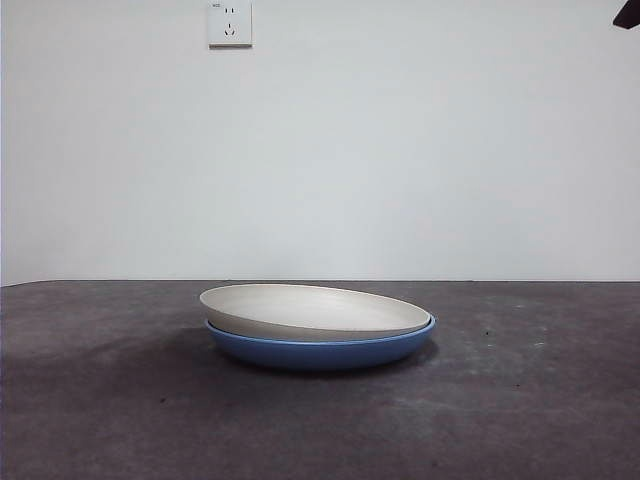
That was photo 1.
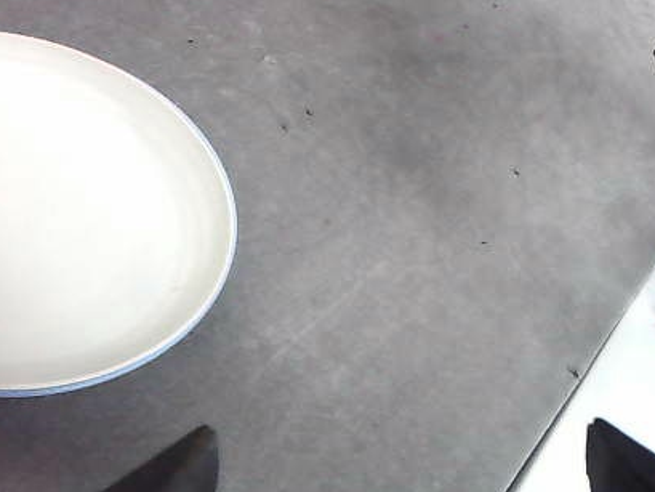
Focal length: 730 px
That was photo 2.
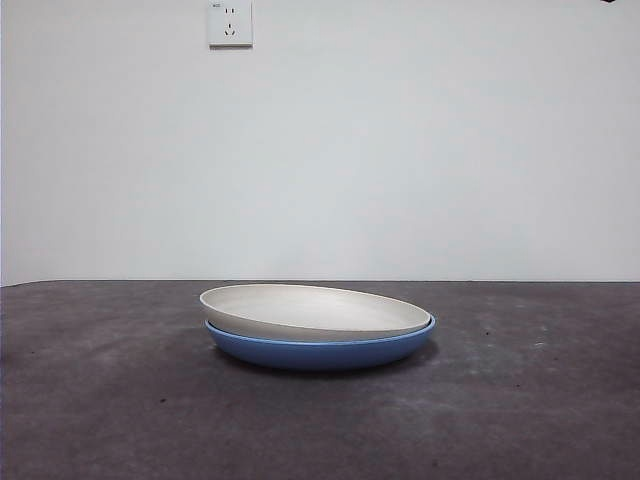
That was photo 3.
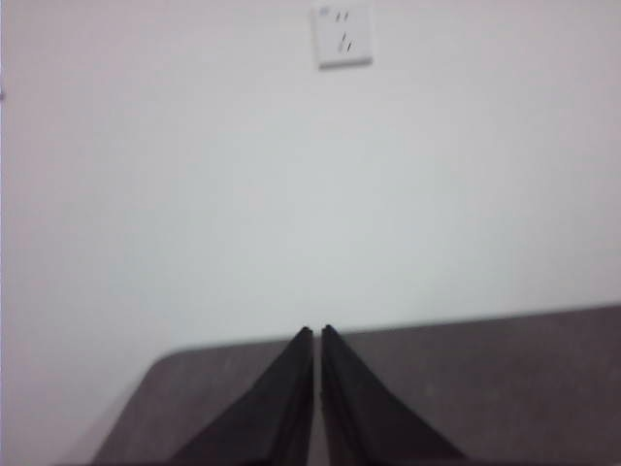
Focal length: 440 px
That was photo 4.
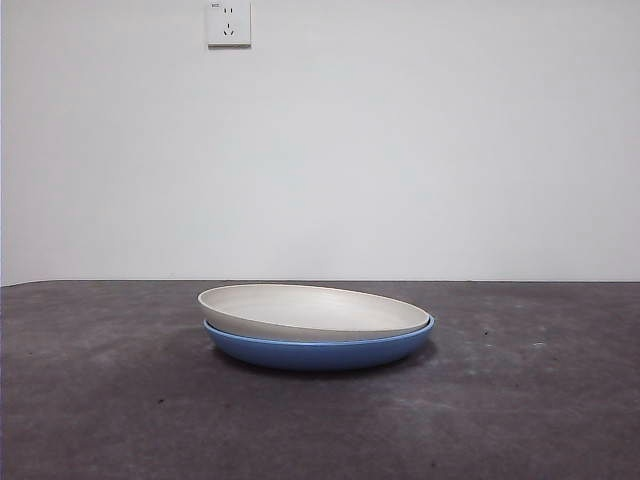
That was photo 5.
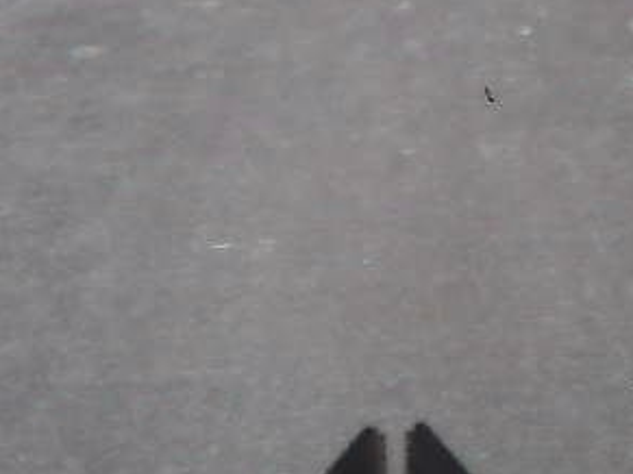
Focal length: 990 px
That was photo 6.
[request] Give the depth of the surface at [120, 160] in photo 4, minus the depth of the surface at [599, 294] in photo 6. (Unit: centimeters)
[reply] 36.2 cm
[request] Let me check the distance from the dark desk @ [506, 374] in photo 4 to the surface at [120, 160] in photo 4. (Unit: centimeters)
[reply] 66.4 cm
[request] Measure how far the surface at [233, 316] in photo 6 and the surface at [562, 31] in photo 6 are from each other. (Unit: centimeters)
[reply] 28.7 cm
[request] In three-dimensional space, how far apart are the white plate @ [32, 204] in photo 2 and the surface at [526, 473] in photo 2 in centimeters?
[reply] 30.4 cm
